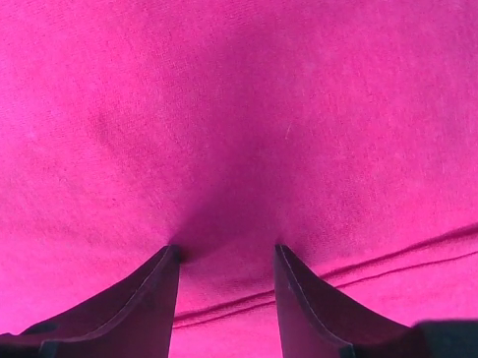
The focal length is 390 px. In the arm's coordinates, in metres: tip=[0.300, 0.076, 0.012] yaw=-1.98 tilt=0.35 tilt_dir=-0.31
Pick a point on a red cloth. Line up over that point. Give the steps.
Red cloth: at (350, 114)
Going straight down, the gripper lands at: (225, 255)
Error right in the picture ≈ 0.041 m
Error up in the picture ≈ 0.056 m
Picture right, in the arm's axes = (cos(yaw), sin(yaw)) = (cos(-1.98), sin(-1.98)) = (-0.398, -0.917)
Picture up, in the arm's axes = (-sin(yaw), cos(yaw)) = (0.917, -0.398)
Move = error right × picture right + error up × picture up = 0.041 × (-0.398, -0.917) + 0.056 × (0.917, -0.398) = (0.035, -0.060) m
Goal = tip + move = (0.300, 0.076) + (0.035, -0.060) = (0.335, 0.016) m
Distance to move = √(0.035² + (-0.060)²) = 0.069 m
Lined up already (within 0.02 m)? 0.069 ≥ 0.02, so no
